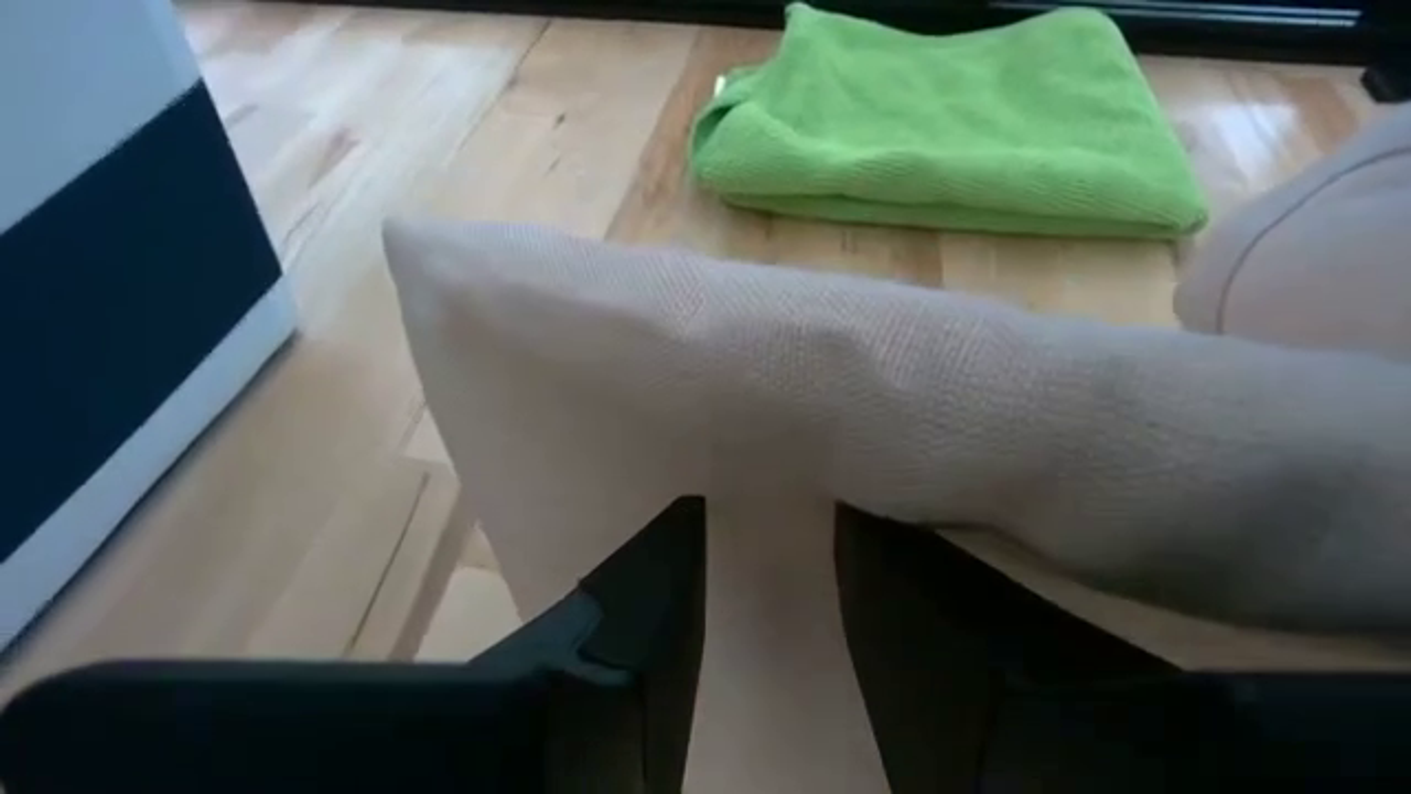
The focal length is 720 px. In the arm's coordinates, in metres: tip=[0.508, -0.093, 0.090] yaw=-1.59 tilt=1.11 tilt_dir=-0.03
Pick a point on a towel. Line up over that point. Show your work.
Towel: pixel (882, 420)
Spot straight below the gripper: (777, 528)
Offset right in the image ≈ 0.010 m
Offset up in the image ≈ -0.005 m (measured parallel to the ground, though from here the point appears above the landing spot)
Image right, in the arm's axes = (cos(yaw), sin(yaw)) = (cos(-1.59), sin(-1.59)) = (-0.019, -1.000)
Image up, in the arm's axes = (-sin(yaw), cos(yaw)) = (1.000, -0.019)
Move = offset right × image right + offset up × image up = 0.010 × (-0.019, -1.000) + (-0.005) × (1.000, -0.019) = (-0.005, -0.010) m
Goal = tip + move = (0.508, -0.093) + (-0.005, -0.010) = (0.503, -0.103) m
Distance to move = √((-0.005)² + (-0.010)²) = 0.011 m
Lined up before the move (within 0.02 m)? 0.011 < 0.02, so yes
